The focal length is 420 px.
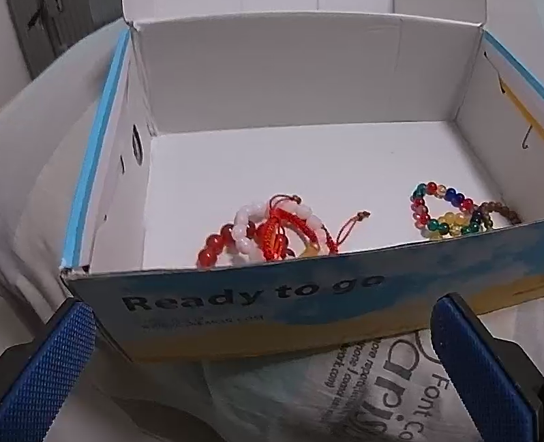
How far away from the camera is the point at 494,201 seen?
1.167 feet

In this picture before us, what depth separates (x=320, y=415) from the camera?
0.300 m

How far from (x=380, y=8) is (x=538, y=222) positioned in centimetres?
46.7

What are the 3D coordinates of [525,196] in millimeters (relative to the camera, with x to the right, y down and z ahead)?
(226, -18, 325)

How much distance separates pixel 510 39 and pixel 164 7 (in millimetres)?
603

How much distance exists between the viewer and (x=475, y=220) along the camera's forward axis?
0.325 metres

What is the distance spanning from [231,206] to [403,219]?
0.144 m

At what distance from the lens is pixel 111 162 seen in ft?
0.767

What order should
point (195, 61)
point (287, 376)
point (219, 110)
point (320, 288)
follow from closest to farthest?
point (320, 288)
point (287, 376)
point (195, 61)
point (219, 110)

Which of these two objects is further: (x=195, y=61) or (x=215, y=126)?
(x=215, y=126)

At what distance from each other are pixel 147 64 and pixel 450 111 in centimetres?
31.5

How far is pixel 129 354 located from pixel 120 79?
182 mm

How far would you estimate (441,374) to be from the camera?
0.273 meters

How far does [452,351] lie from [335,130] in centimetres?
33.4

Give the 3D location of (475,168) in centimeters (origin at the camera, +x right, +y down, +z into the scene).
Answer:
(20.4, -5.0, 38.2)

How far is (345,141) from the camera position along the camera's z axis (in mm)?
397

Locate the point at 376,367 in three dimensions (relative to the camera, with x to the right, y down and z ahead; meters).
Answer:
(0.074, 0.104, 0.278)

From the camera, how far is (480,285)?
0.237 m

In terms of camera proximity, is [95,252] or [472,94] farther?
[472,94]

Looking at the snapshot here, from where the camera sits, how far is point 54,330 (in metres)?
0.086

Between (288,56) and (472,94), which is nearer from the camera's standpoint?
(288,56)

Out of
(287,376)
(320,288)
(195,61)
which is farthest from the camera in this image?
(195,61)

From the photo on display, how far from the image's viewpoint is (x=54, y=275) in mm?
343
